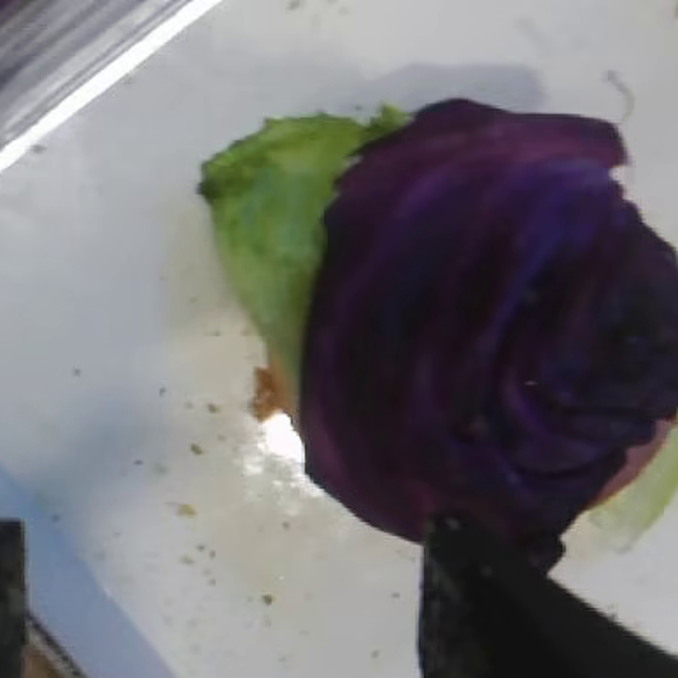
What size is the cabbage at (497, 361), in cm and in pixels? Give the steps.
Actual span ≈ 9.1 cm
Edge pixels: (395, 112), (565, 527)
Apparent span = √((565 − 395)² + (527 − 112)²) = 448 px
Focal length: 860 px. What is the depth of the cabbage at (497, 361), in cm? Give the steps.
Distance = focal length × actual span ÷ apparent span = 860 × 9.1 ÷ 448 = 17.5 cm
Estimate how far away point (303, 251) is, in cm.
18.4
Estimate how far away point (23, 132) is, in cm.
19.9
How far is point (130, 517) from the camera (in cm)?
22.3
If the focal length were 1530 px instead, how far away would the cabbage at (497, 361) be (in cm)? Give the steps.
Distance = focal length × actual span ÷ apparent span = 1530 × 9.1 ÷ 448 = 31.1 cm
